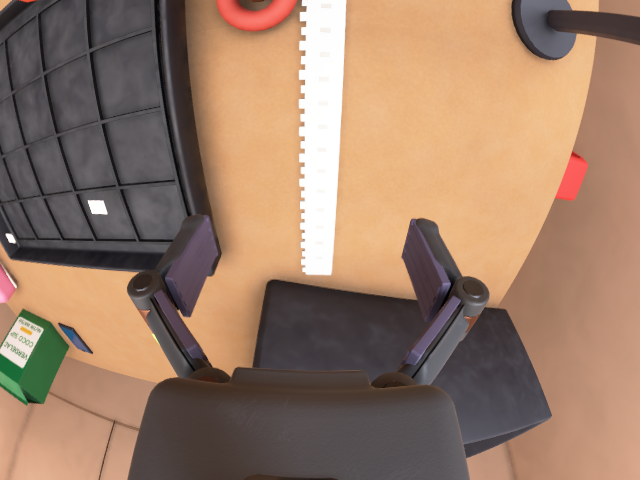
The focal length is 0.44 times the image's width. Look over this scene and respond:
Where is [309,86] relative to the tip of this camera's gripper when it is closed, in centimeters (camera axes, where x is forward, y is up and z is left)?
(16.4, 18.1, 0.7)

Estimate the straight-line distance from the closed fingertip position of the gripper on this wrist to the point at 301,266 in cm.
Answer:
34.9

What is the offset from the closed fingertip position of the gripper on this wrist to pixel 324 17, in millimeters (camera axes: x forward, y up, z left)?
(112, 250, -10)

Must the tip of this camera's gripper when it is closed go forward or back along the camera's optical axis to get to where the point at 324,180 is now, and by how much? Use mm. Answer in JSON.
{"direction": "forward", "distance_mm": 242}

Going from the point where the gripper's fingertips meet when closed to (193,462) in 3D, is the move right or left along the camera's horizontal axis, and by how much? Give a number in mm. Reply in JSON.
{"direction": "left", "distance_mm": 18}

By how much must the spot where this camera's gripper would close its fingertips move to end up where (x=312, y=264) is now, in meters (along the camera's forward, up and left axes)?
(0.336, -0.044, 0.007)

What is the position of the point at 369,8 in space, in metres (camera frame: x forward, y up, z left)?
(0.242, 0.266, -0.057)

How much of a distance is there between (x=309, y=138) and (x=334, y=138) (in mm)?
32

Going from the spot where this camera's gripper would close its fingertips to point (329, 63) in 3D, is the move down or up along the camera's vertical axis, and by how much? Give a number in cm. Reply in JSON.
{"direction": "up", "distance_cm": 20.4}

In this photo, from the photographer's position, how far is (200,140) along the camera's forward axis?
34.1 centimetres

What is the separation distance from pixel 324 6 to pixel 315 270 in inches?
15.65

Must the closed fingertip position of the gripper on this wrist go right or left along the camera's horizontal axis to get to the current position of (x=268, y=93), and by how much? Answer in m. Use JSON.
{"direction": "left", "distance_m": 0.058}

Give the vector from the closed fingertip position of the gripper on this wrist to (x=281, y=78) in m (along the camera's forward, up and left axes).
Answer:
(0.161, 0.192, 0.041)

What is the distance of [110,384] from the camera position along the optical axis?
53.74 inches

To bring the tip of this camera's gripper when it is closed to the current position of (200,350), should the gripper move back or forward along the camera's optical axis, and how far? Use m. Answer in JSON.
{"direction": "back", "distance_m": 0.061}

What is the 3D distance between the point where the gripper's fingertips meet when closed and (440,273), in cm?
6.5

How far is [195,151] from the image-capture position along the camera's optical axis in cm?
33.1

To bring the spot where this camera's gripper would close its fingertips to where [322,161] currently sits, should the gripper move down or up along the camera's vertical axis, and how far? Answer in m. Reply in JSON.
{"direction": "up", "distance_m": 0.102}

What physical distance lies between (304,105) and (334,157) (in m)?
0.080

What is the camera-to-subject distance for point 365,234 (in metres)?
0.440
